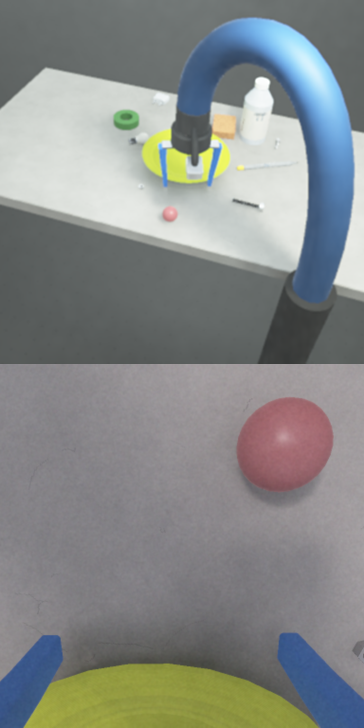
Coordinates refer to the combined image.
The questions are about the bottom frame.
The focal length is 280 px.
point column 68, row 369 vs point column 200, row 582 closest: point column 68, row 369
the ball at column 284, row 444 vs point column 213, row 510 closest: the ball at column 284, row 444
point column 184, row 658 vs point column 347, row 486 closest: point column 347, row 486
point column 203, row 691 depth estimate: 133 mm
